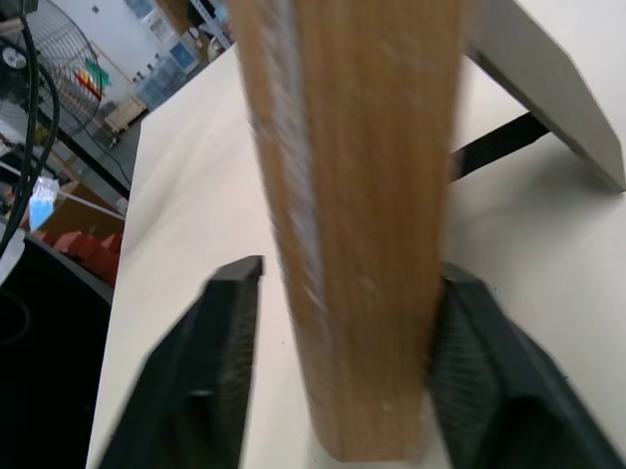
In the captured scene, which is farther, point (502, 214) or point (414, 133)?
point (502, 214)

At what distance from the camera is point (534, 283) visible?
125mm

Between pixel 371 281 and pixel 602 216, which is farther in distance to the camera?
pixel 602 216

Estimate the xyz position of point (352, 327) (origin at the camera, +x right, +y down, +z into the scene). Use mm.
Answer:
(8, 18, 76)

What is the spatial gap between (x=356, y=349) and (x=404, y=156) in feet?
0.13

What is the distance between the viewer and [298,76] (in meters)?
0.06

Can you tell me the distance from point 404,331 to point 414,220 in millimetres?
23

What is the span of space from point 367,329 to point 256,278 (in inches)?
1.04

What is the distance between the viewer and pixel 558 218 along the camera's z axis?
0.439 ft

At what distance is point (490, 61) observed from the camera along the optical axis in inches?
3.18

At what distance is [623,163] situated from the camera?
5.43 inches

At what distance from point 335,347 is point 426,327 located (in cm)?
1.8

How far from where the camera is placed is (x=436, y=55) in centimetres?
5.9

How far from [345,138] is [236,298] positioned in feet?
0.12

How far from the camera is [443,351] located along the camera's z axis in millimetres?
75

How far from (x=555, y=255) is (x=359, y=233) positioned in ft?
0.30

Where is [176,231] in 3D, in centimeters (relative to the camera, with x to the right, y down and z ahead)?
(-10.5, -0.2, 30.0)

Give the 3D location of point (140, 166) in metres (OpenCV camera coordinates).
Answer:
(-0.212, -0.083, 0.476)

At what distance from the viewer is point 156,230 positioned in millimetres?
323

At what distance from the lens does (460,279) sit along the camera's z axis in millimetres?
77

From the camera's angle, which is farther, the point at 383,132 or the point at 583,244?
the point at 583,244
